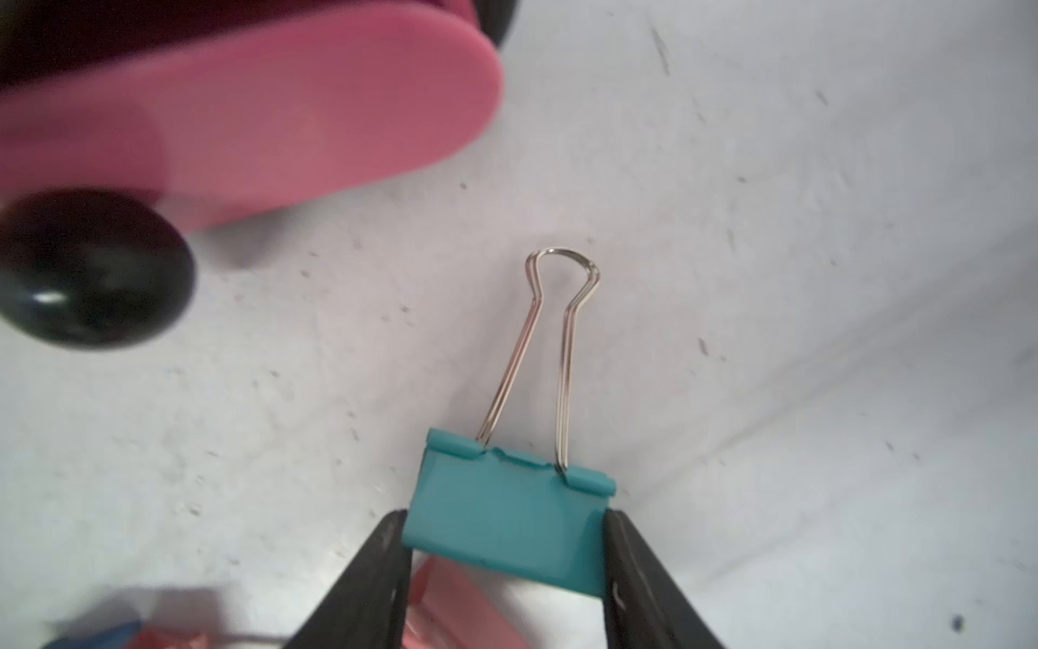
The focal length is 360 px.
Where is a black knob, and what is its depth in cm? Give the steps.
Position in the image: (95, 260)
Opposite edges: (97, 190), (97, 348)
Size in pixels = 348 - 190 = 158 px
Actual size ≈ 2.7 cm
Depth = focal length · actual size / size in pixels = 360 · 2.7 / 158 = 6.2 cm
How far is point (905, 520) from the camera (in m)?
0.107
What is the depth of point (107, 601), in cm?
10.1
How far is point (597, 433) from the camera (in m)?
0.106
